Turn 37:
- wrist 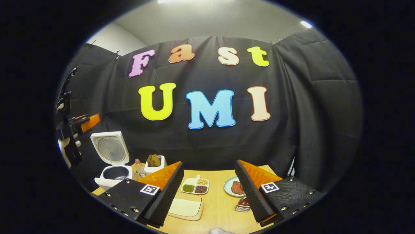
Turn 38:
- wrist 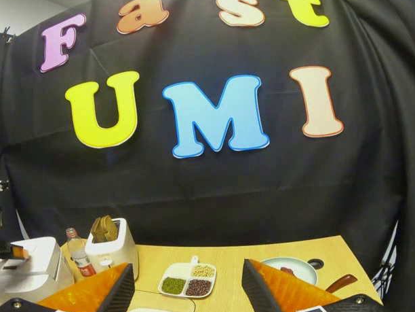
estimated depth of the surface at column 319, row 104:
73.8 centimetres.
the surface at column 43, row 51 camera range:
73.3 centimetres.
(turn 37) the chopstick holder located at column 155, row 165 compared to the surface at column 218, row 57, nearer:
The chopstick holder located at column 155, row 165.
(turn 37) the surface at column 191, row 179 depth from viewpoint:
58.7 centimetres.
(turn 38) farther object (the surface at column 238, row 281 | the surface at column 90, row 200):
The surface at column 90, row 200.
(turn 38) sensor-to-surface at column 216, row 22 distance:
73.0 centimetres.
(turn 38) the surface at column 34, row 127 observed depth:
76.3 centimetres.
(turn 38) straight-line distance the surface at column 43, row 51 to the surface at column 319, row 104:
128.2 centimetres.
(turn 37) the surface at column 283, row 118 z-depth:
75.4 centimetres.
